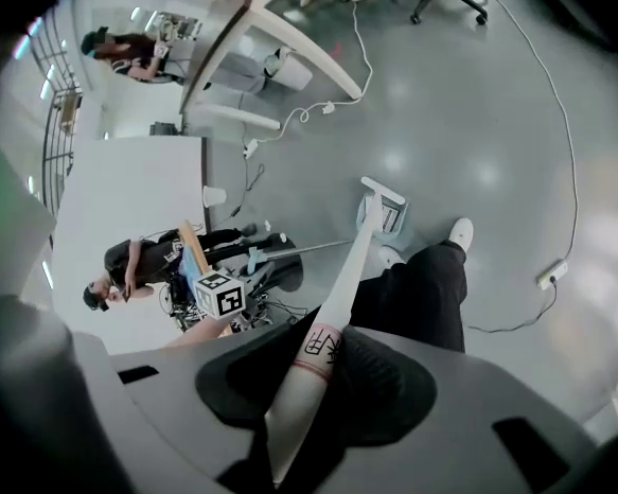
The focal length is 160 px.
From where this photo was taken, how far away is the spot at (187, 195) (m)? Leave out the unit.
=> 2.431
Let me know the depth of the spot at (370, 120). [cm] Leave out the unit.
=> 72.0
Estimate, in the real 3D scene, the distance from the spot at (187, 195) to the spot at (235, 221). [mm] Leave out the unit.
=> 1428
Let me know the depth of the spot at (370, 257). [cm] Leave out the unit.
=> 91.7
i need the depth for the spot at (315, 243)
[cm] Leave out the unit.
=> 118.6
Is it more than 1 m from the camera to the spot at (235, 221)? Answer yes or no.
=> yes
